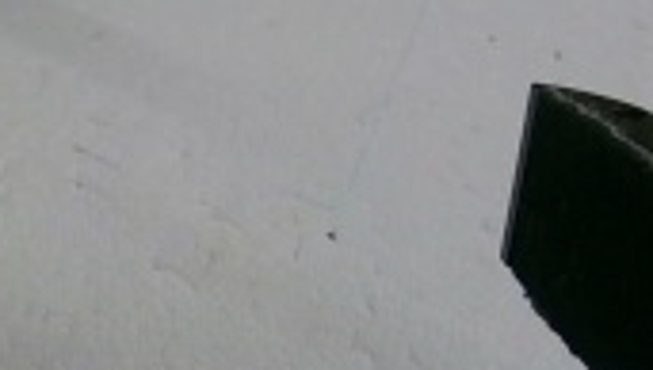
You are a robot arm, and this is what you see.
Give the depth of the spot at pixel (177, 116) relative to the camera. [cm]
About 21.2 cm
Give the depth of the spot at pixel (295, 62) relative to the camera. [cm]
About 23.4 cm
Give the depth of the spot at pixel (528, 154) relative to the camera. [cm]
About 11.8 cm
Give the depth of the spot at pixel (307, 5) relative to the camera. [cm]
About 25.0 cm
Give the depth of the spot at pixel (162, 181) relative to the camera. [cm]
About 19.8 cm
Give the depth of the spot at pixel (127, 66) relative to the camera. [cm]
About 22.0 cm
